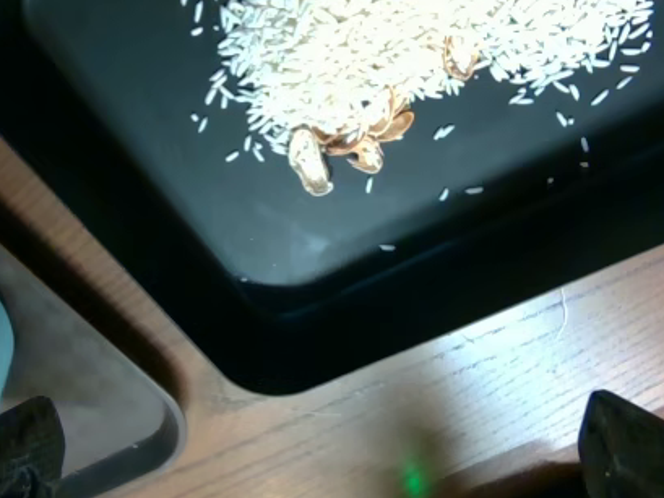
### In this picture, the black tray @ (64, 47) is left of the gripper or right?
left

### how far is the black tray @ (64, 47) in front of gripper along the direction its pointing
12.4 cm

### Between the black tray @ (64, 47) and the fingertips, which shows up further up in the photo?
the black tray @ (64, 47)

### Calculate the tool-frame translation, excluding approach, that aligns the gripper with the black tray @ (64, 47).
left: 8.7 cm and up: 5.9 cm

